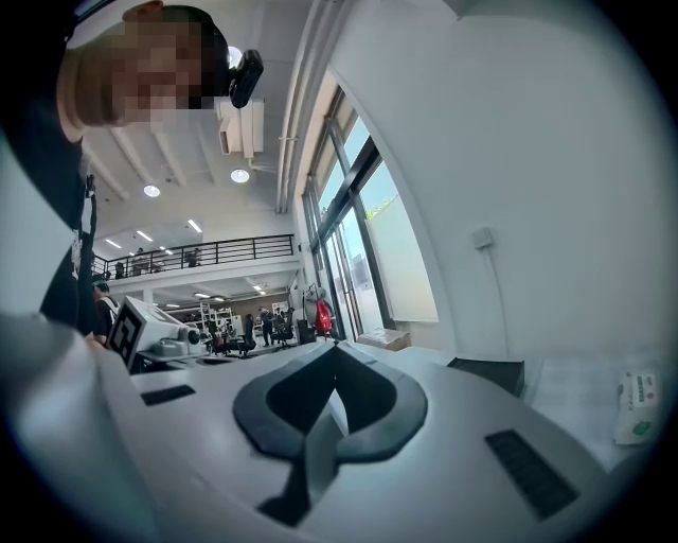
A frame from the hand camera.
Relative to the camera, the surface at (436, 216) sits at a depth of 2.7 feet.
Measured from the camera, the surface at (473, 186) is 1.9 feet away.
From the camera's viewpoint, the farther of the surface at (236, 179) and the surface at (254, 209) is the surface at (254, 209).
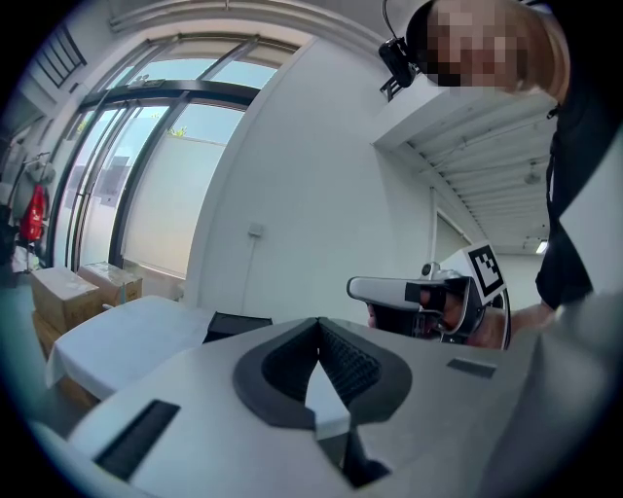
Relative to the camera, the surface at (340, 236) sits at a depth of 3.7 feet.
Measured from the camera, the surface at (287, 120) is 3.2 feet away.
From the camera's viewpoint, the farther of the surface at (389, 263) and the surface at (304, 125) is the surface at (389, 263).
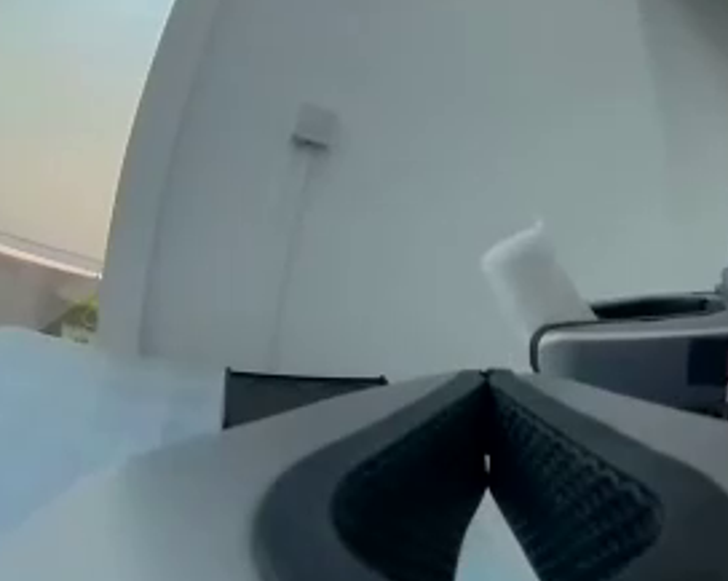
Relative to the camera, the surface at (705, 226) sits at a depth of 4.2 feet.
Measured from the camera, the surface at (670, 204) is 3.9 feet away.
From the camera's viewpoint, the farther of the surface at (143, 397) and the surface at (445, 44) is the surface at (445, 44).
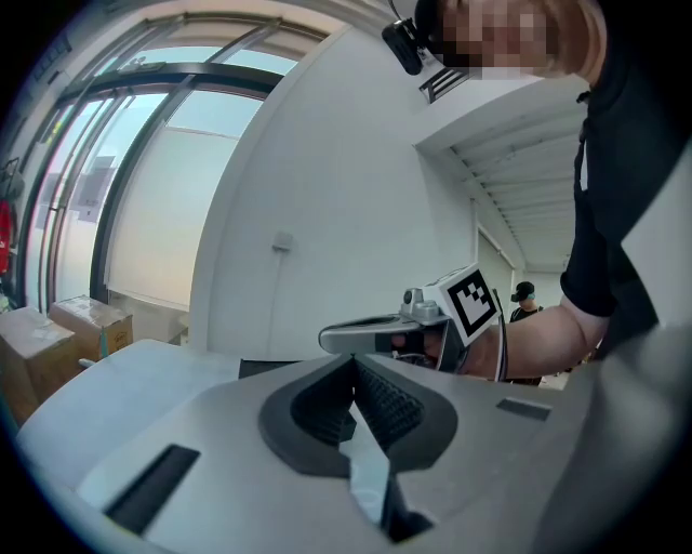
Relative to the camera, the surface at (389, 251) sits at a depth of 3.4 feet.
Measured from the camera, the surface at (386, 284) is 3.4 feet away.
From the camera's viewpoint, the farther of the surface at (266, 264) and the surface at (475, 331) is the surface at (266, 264).
